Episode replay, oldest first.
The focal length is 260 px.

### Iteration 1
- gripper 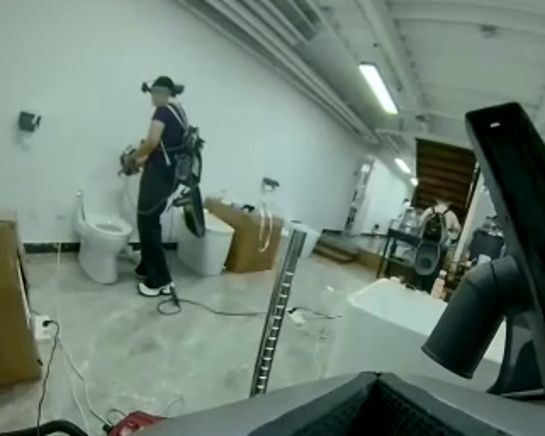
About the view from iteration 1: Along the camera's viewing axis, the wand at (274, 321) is 0.44 m out.

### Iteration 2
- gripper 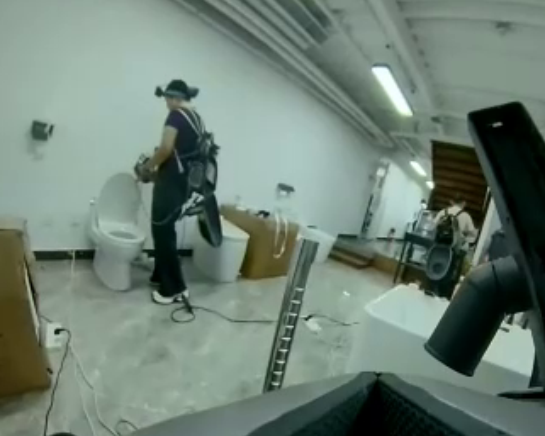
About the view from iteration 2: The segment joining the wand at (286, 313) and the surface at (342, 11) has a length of 2.90 m.
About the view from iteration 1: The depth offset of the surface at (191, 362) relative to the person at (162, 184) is -0.70 m.
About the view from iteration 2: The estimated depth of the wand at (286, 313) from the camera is 0.39 m.
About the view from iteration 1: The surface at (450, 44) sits 1.90 m from the camera.
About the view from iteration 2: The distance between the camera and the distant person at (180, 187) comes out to 1.99 m.
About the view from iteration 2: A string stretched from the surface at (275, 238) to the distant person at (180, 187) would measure 1.17 m.
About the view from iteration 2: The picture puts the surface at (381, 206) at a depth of 4.63 m.
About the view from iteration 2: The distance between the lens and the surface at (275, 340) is 0.39 m.
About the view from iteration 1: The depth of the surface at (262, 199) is 3.81 m.
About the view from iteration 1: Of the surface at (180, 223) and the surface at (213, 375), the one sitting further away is the surface at (180, 223).
